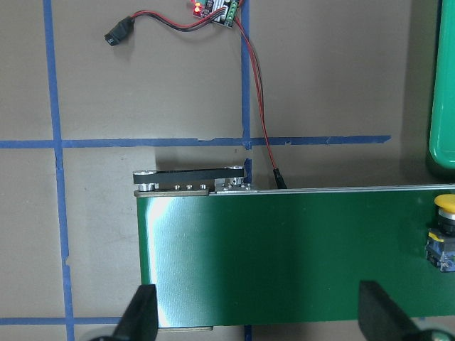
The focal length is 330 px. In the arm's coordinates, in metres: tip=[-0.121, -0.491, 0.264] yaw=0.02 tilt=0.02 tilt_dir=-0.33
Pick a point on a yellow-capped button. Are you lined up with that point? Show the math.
Yellow-capped button: pixel (444, 198)
Spot straight below the gripper: (237, 204)
Gap right in the image ~ 0.224 m
Gap up in the image ~ 0.004 m
Image right, in the arm's axes = (cos(yaw), sin(yaw)) = (cos(0.02), sin(0.02)) = (1.000, 0.020)
Image up, in the arm's axes = (-sin(yaw), cos(yaw)) = (-0.020, 1.000)
Move = gap right * image right + gap up * image up = 0.224 * (1.000, 0.020) + 0.004 * (-0.020, 1.000) = (0.224, 0.008) m
Goal = tip + move = (-0.121, -0.491) + (0.224, 0.008) = (0.103, -0.483) m
Distance to move = sqrt(0.224**2 + 0.008**2) = 0.224 m
Lined up (within 0.02 m)? 0.224 >= 0.02, so no
